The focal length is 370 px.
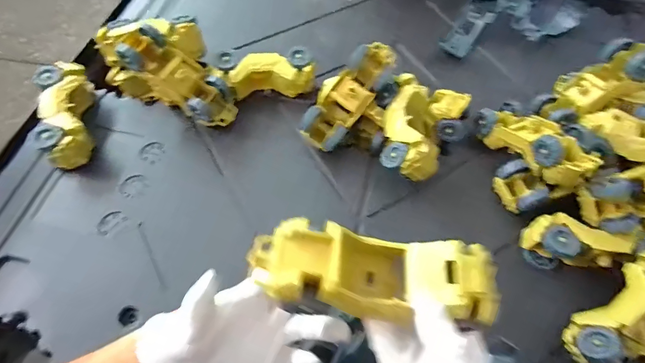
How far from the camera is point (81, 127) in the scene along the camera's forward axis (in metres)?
0.510

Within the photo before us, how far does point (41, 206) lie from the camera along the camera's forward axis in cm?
51.2

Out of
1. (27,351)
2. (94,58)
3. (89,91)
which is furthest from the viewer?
(94,58)

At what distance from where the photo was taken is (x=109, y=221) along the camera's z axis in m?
0.503

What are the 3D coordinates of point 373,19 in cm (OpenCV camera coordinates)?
(9.5, -30.3, 69.9)

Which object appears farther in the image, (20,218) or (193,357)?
(20,218)

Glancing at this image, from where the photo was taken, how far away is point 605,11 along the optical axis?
0.779 metres

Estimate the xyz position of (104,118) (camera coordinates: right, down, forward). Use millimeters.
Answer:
(-344, -100, 582)

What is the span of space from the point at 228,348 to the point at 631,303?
16.79 inches

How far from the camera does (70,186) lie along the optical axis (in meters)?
0.519

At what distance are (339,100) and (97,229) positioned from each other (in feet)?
1.236

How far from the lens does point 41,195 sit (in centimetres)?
51.9

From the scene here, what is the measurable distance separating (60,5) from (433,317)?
4.262 ft

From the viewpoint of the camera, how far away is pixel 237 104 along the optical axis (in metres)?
0.578

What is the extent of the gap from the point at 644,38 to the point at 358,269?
0.793 m

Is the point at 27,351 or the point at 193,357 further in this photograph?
the point at 27,351

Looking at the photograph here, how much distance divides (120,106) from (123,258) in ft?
0.841

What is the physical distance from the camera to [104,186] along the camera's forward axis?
0.525 meters

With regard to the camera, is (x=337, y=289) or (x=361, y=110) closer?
(x=337, y=289)

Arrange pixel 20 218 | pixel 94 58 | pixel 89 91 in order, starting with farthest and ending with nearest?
pixel 94 58 → pixel 89 91 → pixel 20 218

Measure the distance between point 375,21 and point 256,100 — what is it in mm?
285

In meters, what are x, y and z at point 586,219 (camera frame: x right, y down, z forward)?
(0.337, 0.049, 0.480)

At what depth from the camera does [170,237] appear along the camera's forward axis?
503 millimetres
